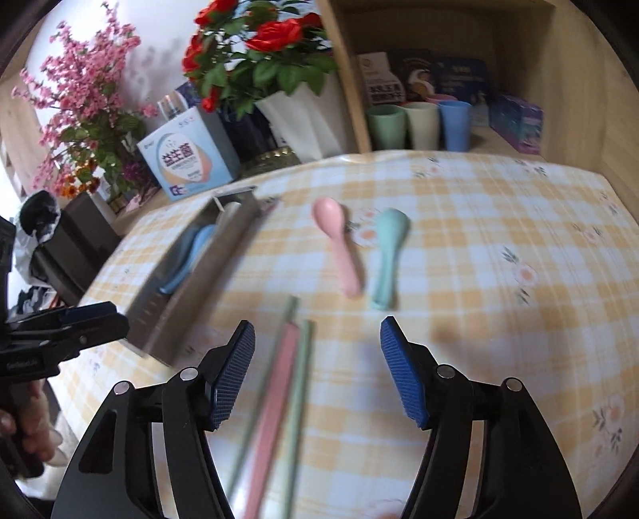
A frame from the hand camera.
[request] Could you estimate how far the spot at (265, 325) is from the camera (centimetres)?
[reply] 22.8 cm
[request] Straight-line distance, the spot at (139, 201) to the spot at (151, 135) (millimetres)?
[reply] 492 mm
